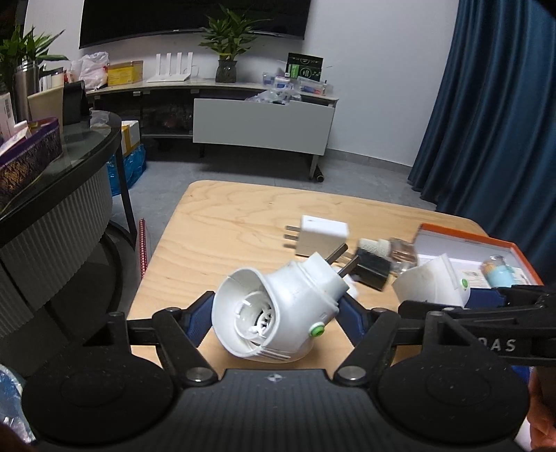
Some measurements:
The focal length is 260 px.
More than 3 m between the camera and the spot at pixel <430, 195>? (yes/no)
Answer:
No.
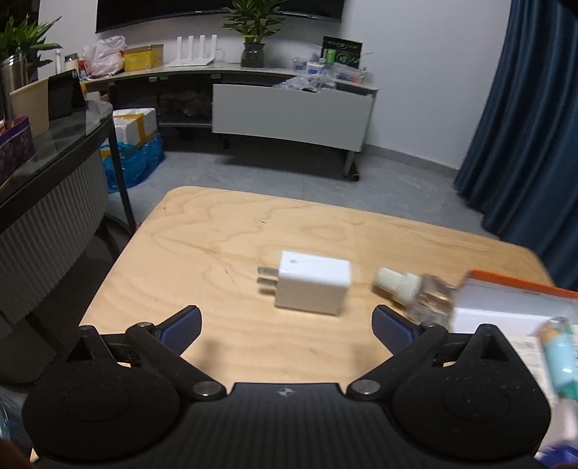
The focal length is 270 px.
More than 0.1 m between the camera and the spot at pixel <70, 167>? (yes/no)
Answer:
Yes.
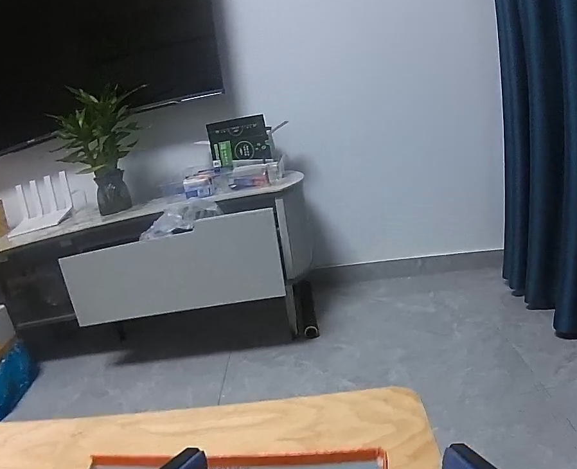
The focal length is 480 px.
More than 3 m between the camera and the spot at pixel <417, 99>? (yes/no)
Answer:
No.
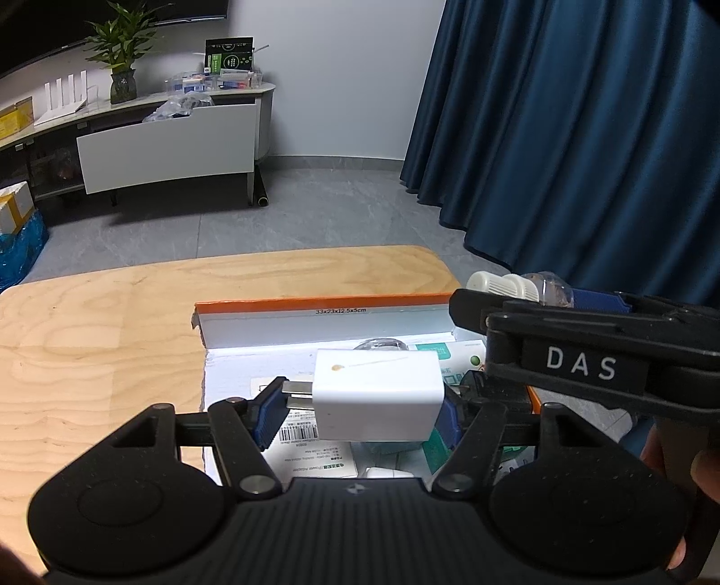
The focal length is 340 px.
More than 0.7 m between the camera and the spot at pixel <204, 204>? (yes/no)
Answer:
Yes.
